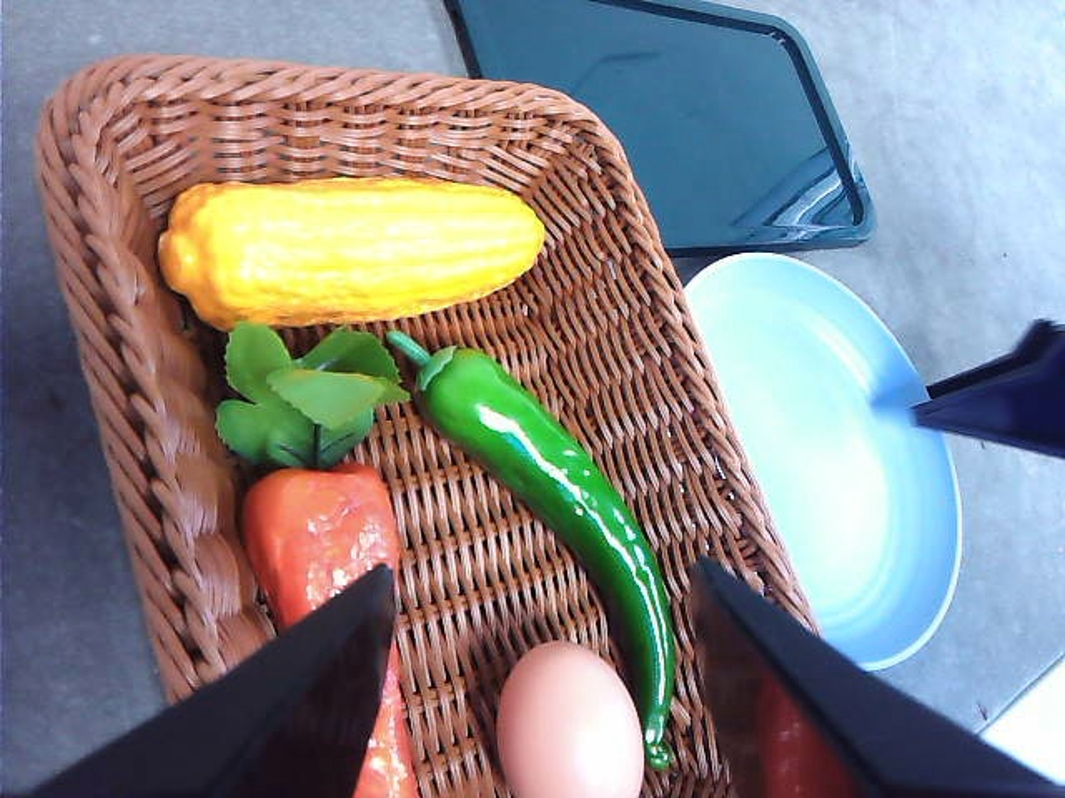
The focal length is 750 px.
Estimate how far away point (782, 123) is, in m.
0.476
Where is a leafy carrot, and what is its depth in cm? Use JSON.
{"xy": [315, 549], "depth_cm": 20.4}
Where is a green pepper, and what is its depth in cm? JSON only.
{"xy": [549, 482], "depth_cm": 26.1}
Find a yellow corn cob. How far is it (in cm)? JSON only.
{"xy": [348, 248], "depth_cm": 22.7}
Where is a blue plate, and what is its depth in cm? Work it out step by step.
Location: (832, 449)
Edge pixels: (765, 252), (928, 642)
Apparent size = √((928 - 765)² + (642 - 252)²) = 423 px
Real size ≈ 20.6 cm
Depth = focal length · real size / apparent size = 750 · 20.6 / 423 = 36.5 cm
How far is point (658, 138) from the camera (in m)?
0.406
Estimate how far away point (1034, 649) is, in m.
0.438
